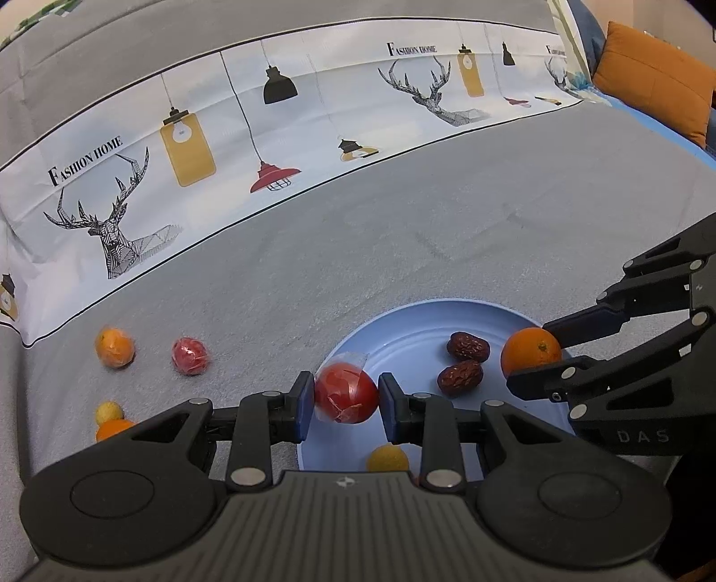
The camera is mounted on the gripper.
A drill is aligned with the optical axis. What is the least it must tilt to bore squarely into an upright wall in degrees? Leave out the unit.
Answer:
48
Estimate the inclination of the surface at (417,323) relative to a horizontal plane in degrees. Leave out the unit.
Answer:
45
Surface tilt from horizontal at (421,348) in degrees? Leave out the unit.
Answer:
8
